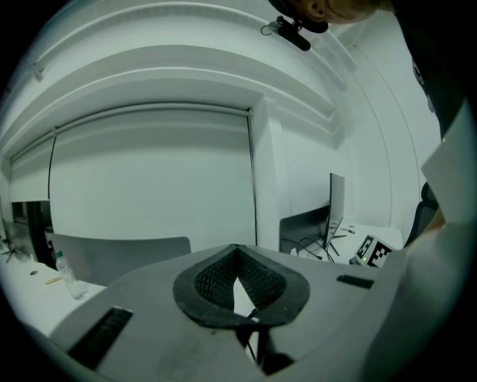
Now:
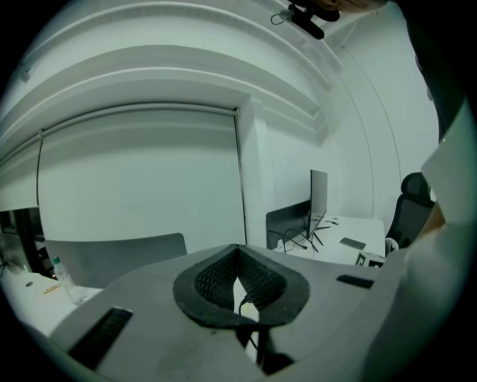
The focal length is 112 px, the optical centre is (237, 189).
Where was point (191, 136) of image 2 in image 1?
[203, 136]
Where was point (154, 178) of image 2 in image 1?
[164, 179]
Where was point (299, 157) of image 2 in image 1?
[315, 159]
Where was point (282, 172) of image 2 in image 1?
[297, 176]
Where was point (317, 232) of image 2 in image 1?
[333, 241]
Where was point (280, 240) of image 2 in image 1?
[294, 249]
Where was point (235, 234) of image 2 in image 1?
[245, 240]
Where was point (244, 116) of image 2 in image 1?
[257, 117]
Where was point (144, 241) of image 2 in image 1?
[148, 243]
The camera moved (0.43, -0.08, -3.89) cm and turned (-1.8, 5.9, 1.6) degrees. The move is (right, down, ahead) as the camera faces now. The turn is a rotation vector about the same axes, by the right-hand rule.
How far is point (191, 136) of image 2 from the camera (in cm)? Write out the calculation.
Same point in image 1: (203, 136)
Lens distortion: too large to triangulate
Estimated depth: about 67.2 cm
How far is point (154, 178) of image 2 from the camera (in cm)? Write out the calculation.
Same point in image 1: (164, 179)
Lens distortion: too large to triangulate
Estimated depth: about 57.3 cm
